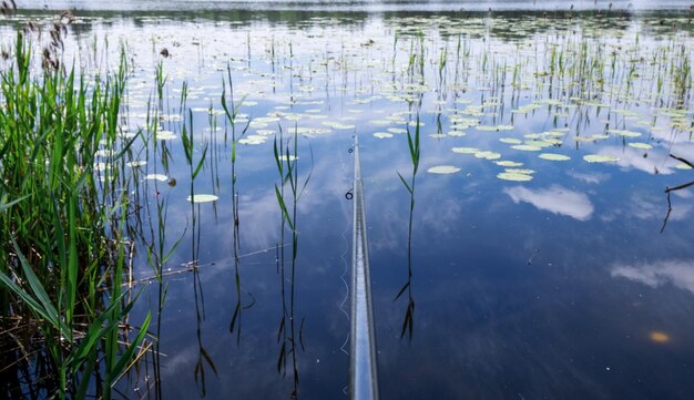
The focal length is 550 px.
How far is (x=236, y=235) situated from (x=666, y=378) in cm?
181

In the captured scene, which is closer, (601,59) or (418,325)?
(418,325)

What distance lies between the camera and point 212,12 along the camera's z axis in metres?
19.4

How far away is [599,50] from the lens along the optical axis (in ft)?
25.2

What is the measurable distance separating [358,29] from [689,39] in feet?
22.1

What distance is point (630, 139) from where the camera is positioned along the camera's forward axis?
4.08 m

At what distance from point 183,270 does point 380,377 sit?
1.02m

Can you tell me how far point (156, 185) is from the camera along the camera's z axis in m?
3.25

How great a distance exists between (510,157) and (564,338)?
2.07 metres

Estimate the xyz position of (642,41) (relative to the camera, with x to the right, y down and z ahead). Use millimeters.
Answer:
(5144, -2760, 9625)

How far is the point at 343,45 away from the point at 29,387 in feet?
27.8

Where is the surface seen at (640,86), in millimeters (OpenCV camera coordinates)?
(3118, -1203, 5879)

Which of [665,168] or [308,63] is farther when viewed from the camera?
[308,63]

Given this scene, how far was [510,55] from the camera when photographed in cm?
820

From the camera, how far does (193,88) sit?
591 cm

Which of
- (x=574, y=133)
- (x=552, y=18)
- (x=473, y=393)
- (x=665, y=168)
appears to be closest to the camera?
(x=473, y=393)

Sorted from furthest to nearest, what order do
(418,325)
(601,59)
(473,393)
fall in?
(601,59), (418,325), (473,393)

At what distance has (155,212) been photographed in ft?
9.50

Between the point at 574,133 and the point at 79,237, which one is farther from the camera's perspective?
the point at 574,133

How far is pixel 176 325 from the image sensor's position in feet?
6.38

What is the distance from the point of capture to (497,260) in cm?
235

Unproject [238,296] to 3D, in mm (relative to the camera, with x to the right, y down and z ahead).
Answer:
(-417, 372, 2135)

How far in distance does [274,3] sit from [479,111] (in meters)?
22.8
